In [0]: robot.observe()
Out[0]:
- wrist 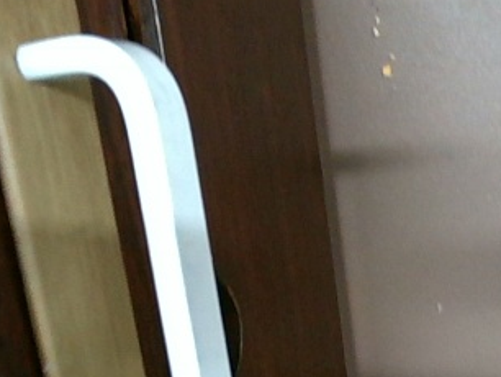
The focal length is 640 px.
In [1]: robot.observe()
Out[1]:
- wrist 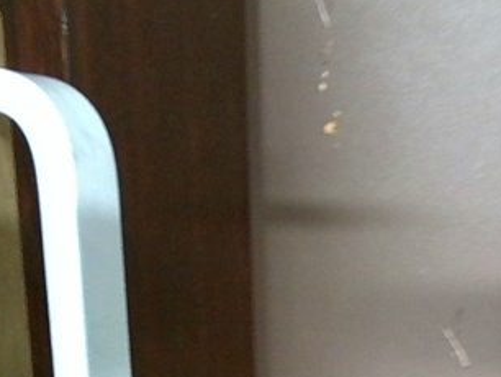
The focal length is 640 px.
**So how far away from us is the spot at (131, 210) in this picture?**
Measured from the camera, the spot at (131, 210) is 18.9cm away.

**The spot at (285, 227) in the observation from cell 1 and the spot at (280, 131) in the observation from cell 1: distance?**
The direct distance between the spot at (285, 227) in the observation from cell 1 and the spot at (280, 131) in the observation from cell 1 works out to 3.9cm.

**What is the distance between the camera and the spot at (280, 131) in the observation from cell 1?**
Measured from the camera, the spot at (280, 131) in the observation from cell 1 is 26.2cm away.

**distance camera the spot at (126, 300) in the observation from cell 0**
The depth of the spot at (126, 300) in the observation from cell 0 is 16.5cm.

